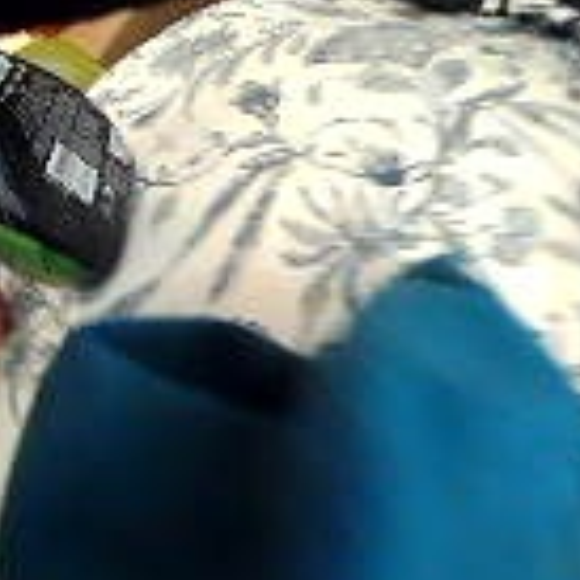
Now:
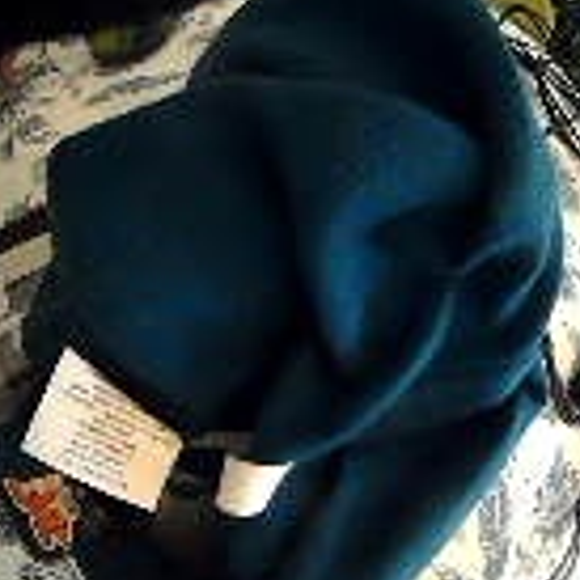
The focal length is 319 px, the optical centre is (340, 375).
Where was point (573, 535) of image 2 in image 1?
out of view
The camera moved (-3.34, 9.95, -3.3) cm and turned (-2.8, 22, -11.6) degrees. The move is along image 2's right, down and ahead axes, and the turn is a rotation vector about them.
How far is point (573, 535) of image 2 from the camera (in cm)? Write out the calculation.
Same point in image 1: out of view, so can't triangulate
Depth ~ 21.9 cm
